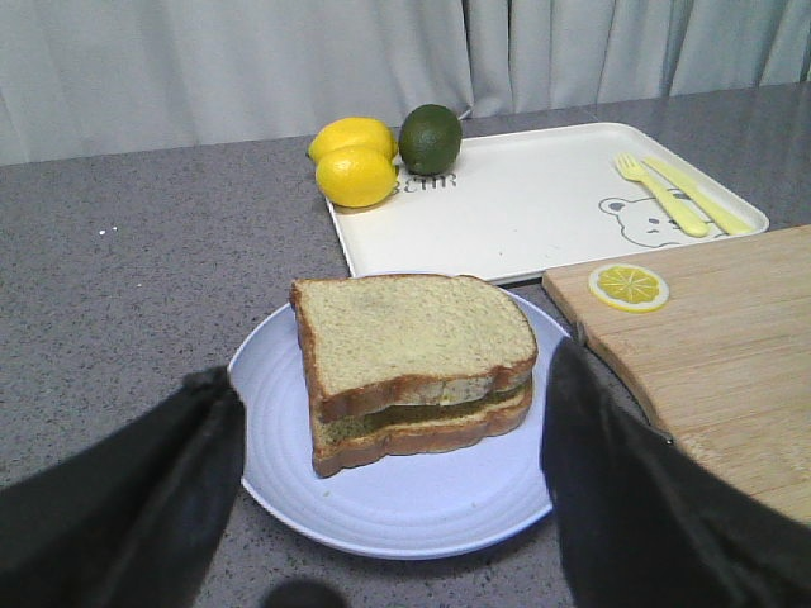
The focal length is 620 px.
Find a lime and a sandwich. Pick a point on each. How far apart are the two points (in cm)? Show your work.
Lime: pixel (432, 129), depth ≈ 62.7 cm
Sandwich: pixel (418, 361), depth ≈ 34.5 cm
Difference across the image ≈ 19.6 cm
Depth difference = 62.7 - 34.5 = 28.2 cm
Straight-line distance = √(difference across the image² + depth difference²) = √(19.6² + 28.2²) = 34.3 cm
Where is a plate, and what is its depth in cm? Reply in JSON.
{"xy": [423, 506], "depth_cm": 33.6}
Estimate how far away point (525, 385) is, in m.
0.379
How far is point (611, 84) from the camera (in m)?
0.837
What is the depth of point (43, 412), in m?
0.402
